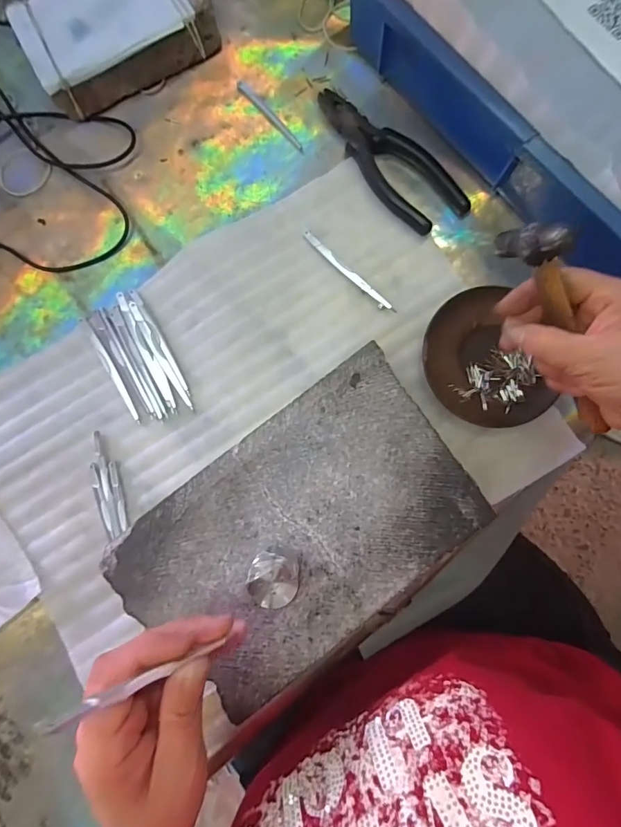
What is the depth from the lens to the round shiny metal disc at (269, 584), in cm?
27.2
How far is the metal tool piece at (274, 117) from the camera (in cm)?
37.9
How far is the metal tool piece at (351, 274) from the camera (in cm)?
36.3
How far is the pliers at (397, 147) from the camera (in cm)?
36.6
